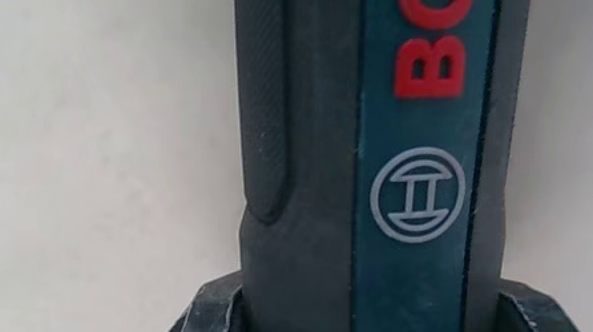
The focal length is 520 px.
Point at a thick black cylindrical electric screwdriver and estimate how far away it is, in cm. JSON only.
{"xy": [383, 17], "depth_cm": 5.6}
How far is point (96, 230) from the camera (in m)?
0.102
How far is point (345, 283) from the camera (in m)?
0.065
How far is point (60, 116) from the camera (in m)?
0.091
